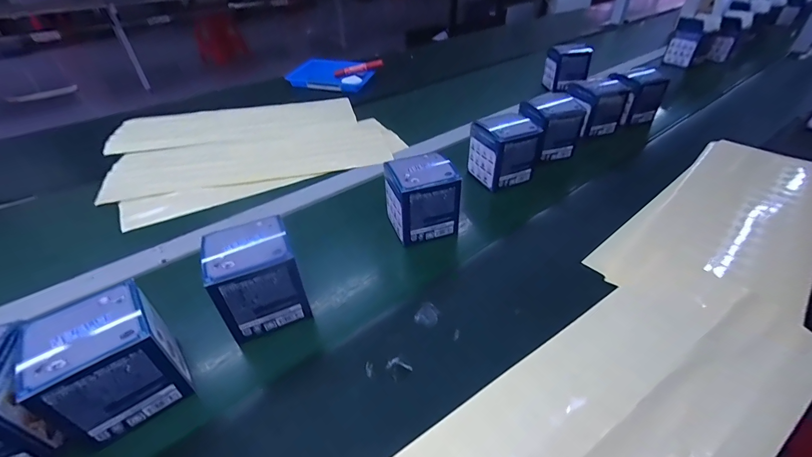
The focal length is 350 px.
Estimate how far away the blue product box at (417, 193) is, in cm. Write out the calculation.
Edges: (423, 154), (423, 242)
Physical size ≈ 12.1 cm
Size in pixels = 242 − 154 = 88 px
Distance = focal length × physical size / size in pixels = 350 × 12.1 / 88 = 48.1 cm
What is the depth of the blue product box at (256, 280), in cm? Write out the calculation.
Edges: (235, 226), (268, 332)
Physical size ≈ 11.8 cm
Size in pixels = √((268 − 235)² + (332 − 226)²) = 111 px
Distance = focal length × physical size / size in pixels = 350 × 11.8 / 111 = 37.2 cm
